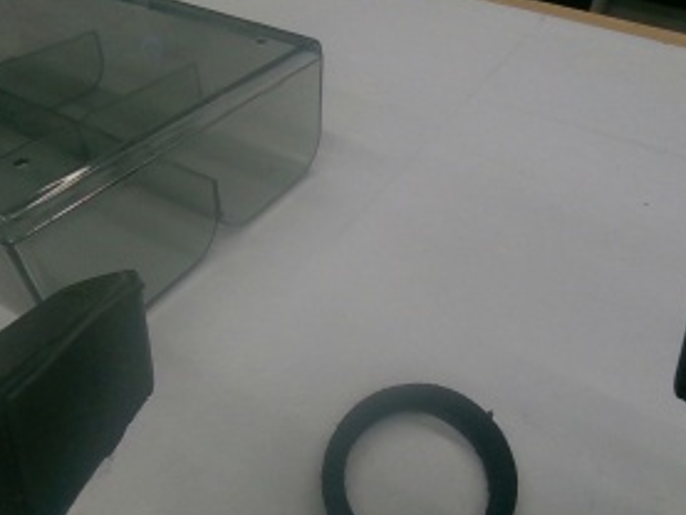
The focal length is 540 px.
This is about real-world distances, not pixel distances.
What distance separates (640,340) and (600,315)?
0.013 meters

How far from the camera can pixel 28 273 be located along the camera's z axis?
0.120m

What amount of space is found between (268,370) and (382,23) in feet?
0.895

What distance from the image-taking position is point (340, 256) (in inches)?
7.08

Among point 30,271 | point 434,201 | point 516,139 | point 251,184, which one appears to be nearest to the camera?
point 30,271

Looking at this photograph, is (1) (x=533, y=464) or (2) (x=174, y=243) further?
(2) (x=174, y=243)

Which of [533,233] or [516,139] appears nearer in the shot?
[533,233]

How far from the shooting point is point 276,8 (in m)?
0.356

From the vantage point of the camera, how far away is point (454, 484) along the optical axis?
0.123m

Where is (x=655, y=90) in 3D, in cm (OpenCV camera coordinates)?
(17.3, -9.3, 29.2)

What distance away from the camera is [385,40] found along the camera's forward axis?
32.2cm

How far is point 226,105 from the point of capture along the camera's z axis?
15.7 centimetres

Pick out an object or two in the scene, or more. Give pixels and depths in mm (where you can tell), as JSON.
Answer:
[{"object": "box", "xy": [55, 134], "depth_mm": 207}, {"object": "ring", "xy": [419, 489]}]

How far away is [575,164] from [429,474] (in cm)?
16.2

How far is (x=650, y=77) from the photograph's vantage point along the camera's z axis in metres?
0.305

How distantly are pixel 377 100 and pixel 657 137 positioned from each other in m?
0.136

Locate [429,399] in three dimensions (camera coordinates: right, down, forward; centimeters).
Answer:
(2.3, 3.7, 13.9)

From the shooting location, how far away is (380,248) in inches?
7.24
